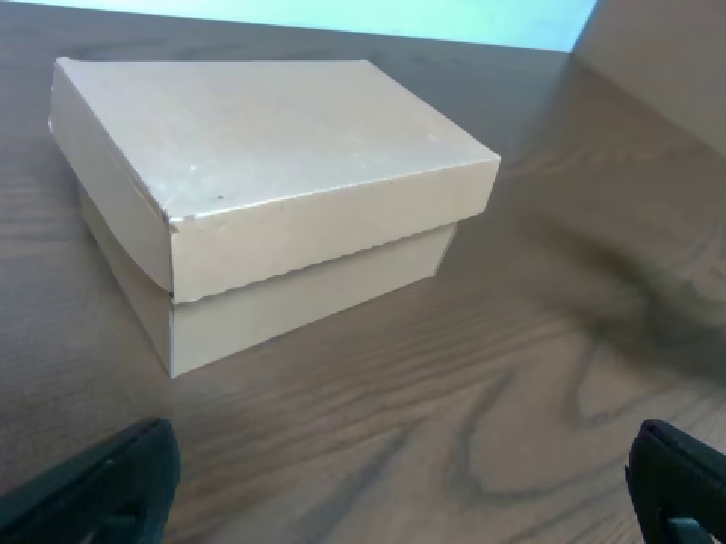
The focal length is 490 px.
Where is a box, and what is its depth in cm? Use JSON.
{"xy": [283, 183], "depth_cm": 21.0}
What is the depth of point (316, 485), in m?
0.230
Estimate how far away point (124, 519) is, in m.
0.083
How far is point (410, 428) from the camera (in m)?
0.268
